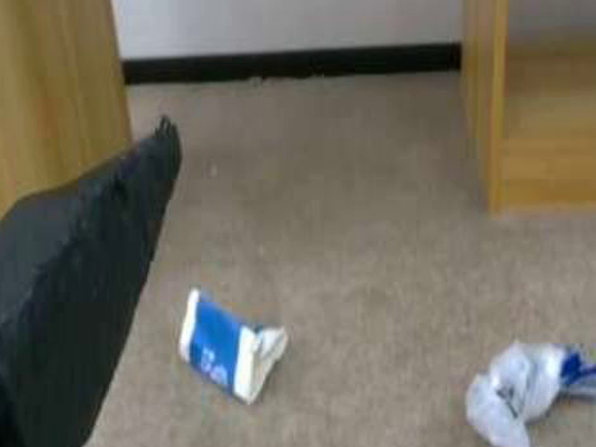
Q: Would you say the spot at [346, 387] sits under 40 cm away from the camera?
Options: Yes | No
A: No
Q: Identify whichever of the spot at [438, 42] and the spot at [37, 141] lies farther from the camera.
Options: the spot at [37, 141] | the spot at [438, 42]
A: the spot at [438, 42]
Q: Between the spot at [344, 209] and the spot at [413, 45], how much farther out is the latter?
Options: 73.5 cm | 155.1 cm | 34.8 cm | 327.5 cm
A: 34.8 cm
Q: Need depth of the spot at [295, 124] from the camera.
Options: 443.8 cm | 63.0 cm | 120.8 cm | 231.5 cm
A: 120.8 cm
